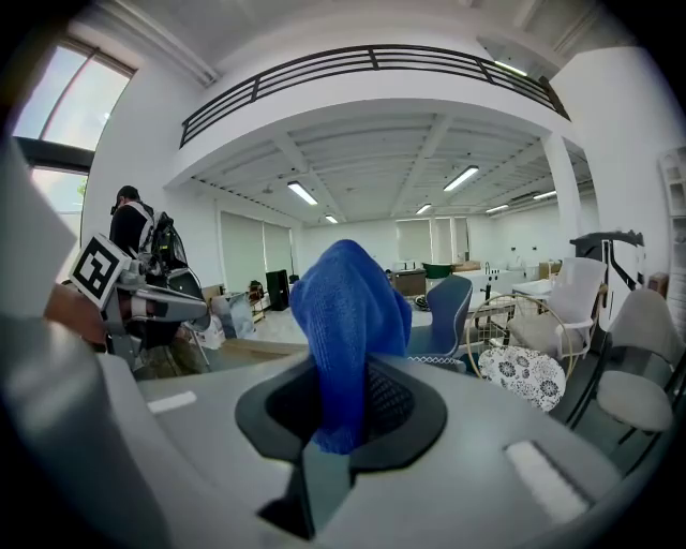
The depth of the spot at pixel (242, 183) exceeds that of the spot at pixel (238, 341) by 0.53 metres.
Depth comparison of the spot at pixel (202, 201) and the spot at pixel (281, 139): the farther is the spot at pixel (202, 201).
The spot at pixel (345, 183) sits 3.38 metres from the camera.
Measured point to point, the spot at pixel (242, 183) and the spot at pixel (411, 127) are 3.06 metres apart.
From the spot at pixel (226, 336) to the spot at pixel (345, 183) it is 3.90 metres.
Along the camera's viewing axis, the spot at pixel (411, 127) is 1.60 metres out.
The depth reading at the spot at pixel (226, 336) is 2.42 metres.
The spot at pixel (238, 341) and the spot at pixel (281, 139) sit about 2.85 metres from each other.
